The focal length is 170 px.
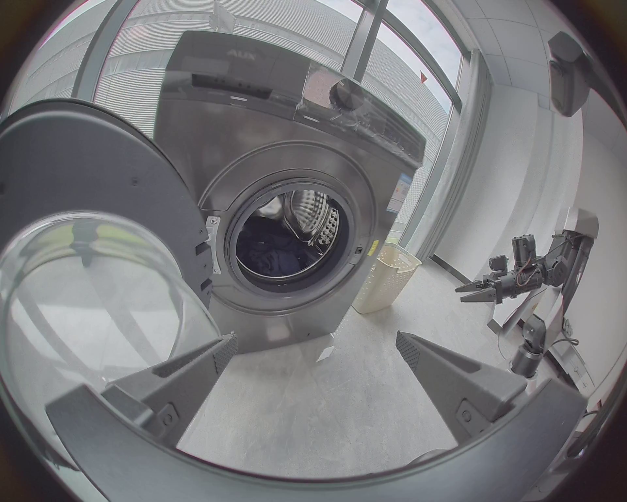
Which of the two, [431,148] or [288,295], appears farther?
[431,148]

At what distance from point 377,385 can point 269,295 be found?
0.588 meters

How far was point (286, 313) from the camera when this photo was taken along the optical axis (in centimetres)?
50.3

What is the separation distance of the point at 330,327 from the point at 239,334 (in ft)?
1.243

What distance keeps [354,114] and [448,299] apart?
5.879 feet

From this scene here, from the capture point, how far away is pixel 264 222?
0.601 meters

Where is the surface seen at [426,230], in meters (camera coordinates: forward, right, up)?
(1.694, 1.249, 0.224)

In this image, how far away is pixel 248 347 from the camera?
52.6 centimetres

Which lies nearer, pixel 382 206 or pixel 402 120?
pixel 402 120

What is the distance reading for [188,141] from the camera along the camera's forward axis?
184 mm

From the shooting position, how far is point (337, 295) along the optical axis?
22.05 inches

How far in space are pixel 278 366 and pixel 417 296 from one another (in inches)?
47.61

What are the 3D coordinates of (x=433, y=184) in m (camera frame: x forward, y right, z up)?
(1.616, 1.343, 0.758)

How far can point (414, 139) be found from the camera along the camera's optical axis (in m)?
0.342

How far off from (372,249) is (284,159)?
0.359 meters

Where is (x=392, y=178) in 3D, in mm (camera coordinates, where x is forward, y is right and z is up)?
(382, 193, 180)

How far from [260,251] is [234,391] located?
1.582ft

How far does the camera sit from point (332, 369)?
23.27 inches

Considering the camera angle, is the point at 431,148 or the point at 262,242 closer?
the point at 262,242

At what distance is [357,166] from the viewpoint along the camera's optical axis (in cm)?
32.7

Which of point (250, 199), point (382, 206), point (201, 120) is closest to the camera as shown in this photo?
point (201, 120)

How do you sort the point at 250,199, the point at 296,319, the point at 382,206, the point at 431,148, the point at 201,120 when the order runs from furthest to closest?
the point at 431,148
the point at 296,319
the point at 382,206
the point at 250,199
the point at 201,120

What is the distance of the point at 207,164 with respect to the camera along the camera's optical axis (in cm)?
21.6
